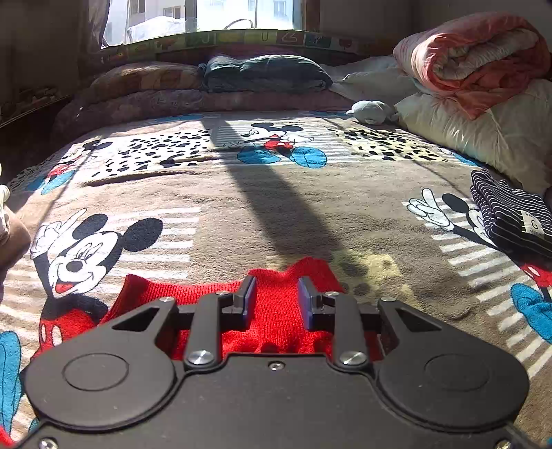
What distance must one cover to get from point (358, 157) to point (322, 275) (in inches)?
14.86

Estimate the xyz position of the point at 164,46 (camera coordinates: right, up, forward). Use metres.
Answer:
(-0.633, 0.987, 1.088)

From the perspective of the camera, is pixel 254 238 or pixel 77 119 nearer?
pixel 254 238

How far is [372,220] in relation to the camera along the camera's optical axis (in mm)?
330

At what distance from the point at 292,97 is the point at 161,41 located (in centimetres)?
87.1

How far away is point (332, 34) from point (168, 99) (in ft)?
3.495

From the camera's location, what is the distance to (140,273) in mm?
236

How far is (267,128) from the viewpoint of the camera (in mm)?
713

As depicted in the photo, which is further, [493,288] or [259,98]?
[259,98]

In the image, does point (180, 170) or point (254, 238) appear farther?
point (180, 170)

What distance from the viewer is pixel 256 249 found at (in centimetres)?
27.5

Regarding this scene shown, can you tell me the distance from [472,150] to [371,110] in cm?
38.2

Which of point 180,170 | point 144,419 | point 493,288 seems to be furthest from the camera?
point 180,170

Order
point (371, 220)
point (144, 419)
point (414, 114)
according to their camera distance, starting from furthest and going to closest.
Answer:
1. point (414, 114)
2. point (371, 220)
3. point (144, 419)

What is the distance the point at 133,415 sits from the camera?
0.037 metres

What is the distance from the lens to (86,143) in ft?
2.263

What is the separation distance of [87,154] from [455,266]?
0.893 meters

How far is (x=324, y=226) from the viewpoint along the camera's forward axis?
0.315m

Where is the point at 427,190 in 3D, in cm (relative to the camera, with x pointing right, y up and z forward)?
(27.6, 5.9, 41.3)

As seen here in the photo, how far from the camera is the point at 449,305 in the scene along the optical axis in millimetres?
210

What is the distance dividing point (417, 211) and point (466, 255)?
0.110 m

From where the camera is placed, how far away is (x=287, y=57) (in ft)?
3.261

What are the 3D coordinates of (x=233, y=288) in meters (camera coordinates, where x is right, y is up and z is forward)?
(-0.039, -0.059, 0.223)
